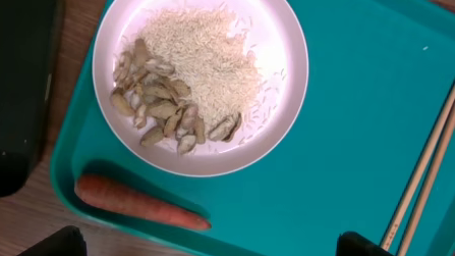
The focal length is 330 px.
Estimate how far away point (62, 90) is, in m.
0.297
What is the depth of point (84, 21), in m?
0.290
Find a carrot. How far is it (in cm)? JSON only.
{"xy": [103, 193], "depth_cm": 28.5}
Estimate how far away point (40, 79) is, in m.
0.288
